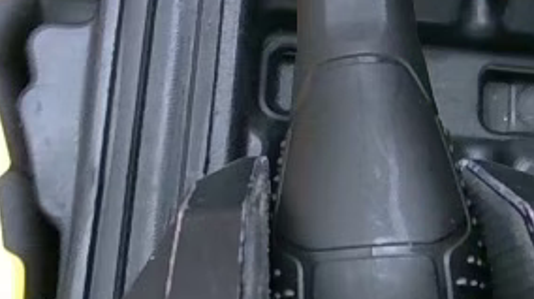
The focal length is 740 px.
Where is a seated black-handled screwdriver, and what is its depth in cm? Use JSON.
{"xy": [378, 258], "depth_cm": 7.4}
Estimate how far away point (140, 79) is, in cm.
12.1
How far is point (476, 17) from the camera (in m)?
0.141
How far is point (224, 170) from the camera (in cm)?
8.7
